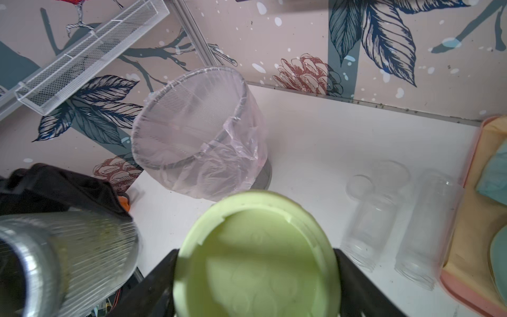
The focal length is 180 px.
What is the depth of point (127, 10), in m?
0.556
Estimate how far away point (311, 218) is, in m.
0.087
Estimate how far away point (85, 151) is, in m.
0.610
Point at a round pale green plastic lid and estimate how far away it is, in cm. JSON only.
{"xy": [256, 262], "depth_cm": 9.3}
